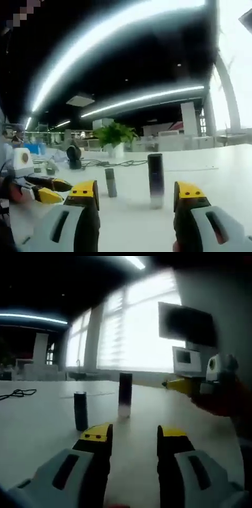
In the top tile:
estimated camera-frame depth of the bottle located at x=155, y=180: 19.1 cm
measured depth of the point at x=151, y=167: 19.8 cm
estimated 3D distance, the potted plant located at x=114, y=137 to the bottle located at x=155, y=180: 72.9 cm
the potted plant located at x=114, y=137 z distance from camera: 90.4 cm
